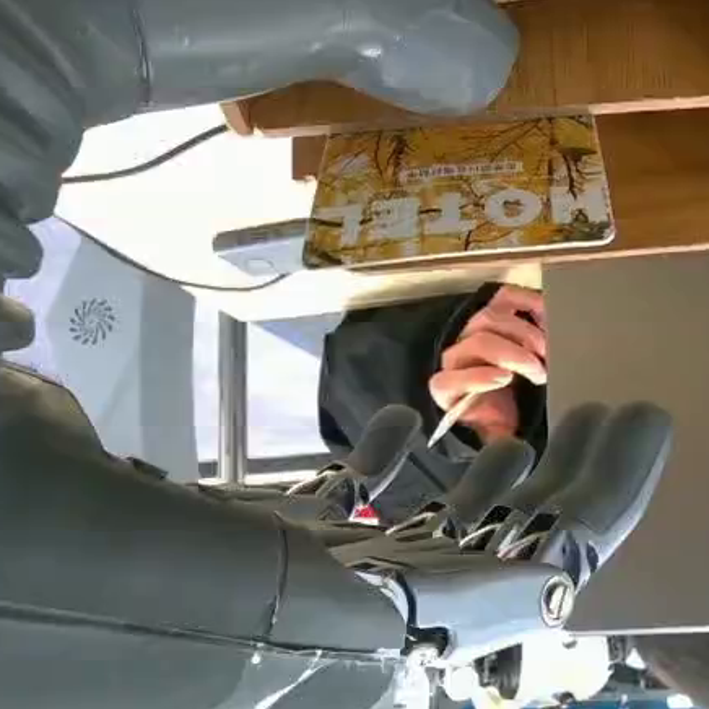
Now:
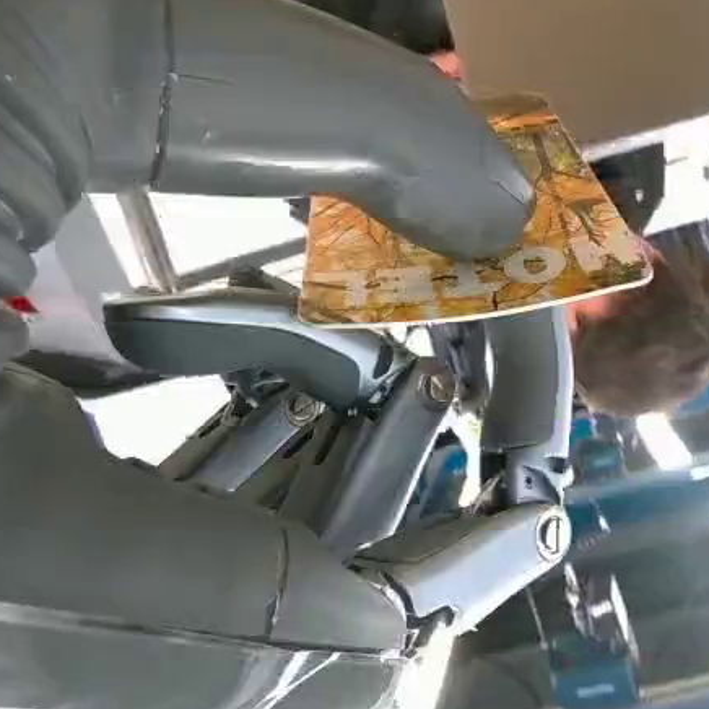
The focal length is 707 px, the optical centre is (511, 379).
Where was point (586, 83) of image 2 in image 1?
[677, 551]
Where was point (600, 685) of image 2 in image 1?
out of view
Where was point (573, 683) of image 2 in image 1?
out of view
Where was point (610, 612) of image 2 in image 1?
out of view
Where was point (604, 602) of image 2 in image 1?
out of view
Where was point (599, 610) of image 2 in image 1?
out of view
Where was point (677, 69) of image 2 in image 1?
out of view
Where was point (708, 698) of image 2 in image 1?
out of view
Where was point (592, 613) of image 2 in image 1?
out of view
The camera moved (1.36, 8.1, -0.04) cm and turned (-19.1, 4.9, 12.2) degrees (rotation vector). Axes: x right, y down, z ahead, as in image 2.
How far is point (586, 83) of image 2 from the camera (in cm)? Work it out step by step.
Match in image 1: (677, 551)
Lens distortion: small
Corrected for the turn = (677, 551) rotated by (19.1, -4.9, -12.2) degrees = (619, 281)
Parallax in y = 281 - 83 = 198 px
Pixels from centre = 281 - 379 = -98 px
Depth = (focal length * move down - pixels from centre * move ahead) / parallax = (707 * 8.1 - (-98) * (-0.04)) / 198 = (5726.7 - 3.92) / 198 = 5722.78 / 198 = 28.9 cm
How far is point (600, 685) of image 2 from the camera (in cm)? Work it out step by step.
Match in image 1: out of view, so can't triangulate
Estimated depth ~ 209.8 cm
